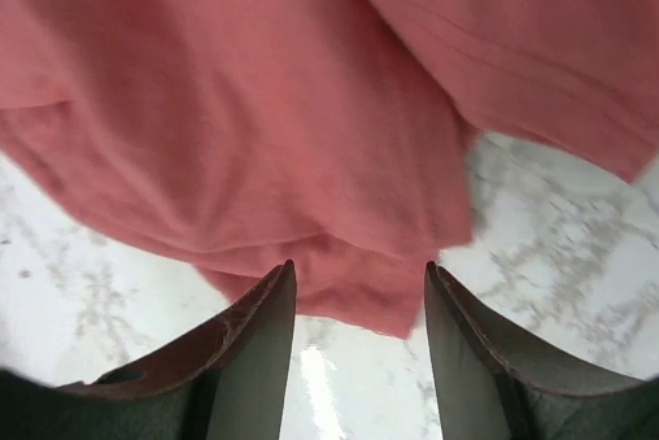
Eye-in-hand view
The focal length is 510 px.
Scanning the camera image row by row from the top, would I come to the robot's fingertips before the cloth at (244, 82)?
no

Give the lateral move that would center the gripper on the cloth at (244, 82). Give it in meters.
0.041 meters to the left

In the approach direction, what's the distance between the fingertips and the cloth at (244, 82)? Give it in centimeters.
7.3 centimeters

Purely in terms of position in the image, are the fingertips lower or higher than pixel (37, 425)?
higher

